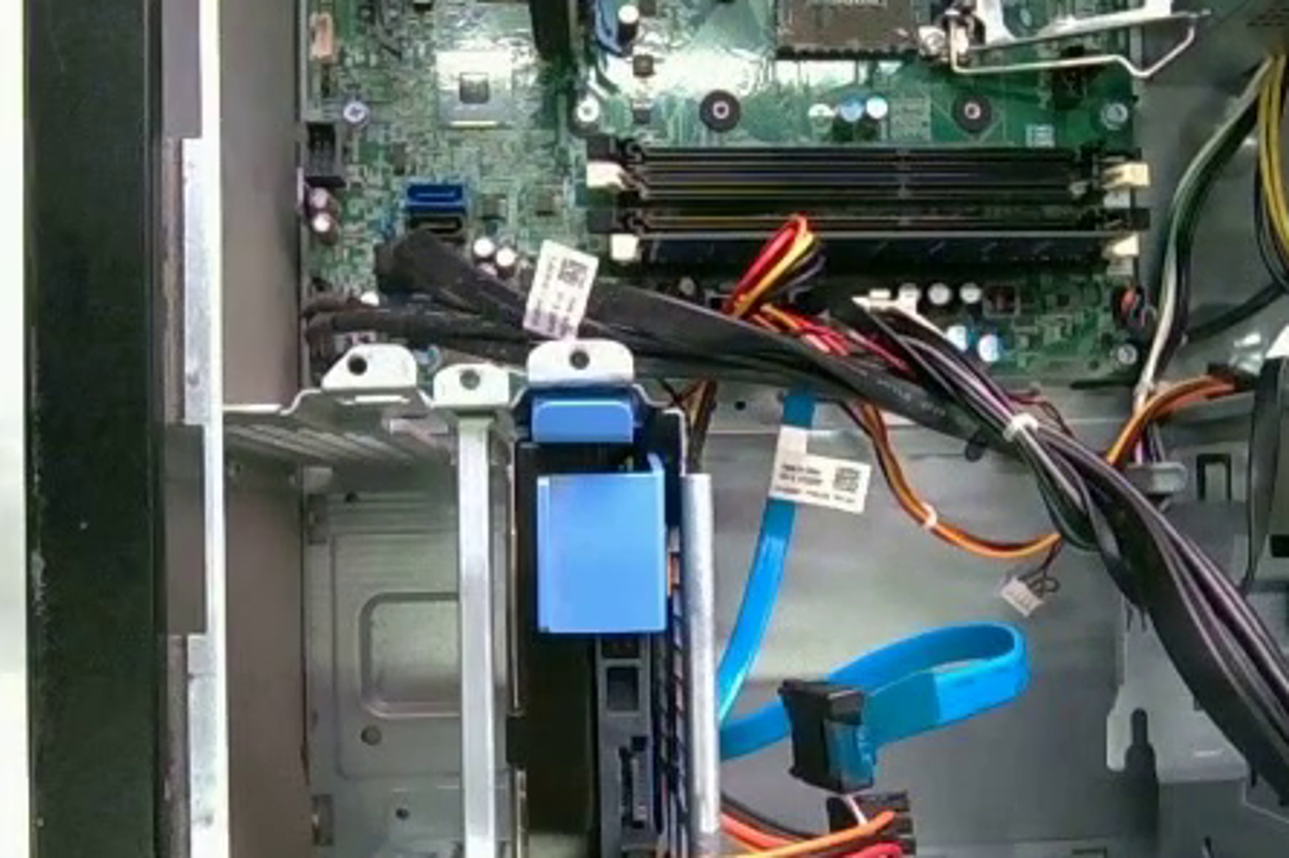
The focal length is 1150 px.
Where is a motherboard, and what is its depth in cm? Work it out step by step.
Location: (640, 27)
Opposite edges: (304, 88), (1134, 88)
Size in pixels = 1134 - 304 = 830 px
Real size: about 24.3 cm
Distance = focal length * real size / size in pixels = 1150 * 24.3 / 830 = 33.7 cm
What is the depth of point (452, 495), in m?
0.336
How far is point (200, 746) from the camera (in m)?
0.174
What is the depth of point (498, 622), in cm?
19.3
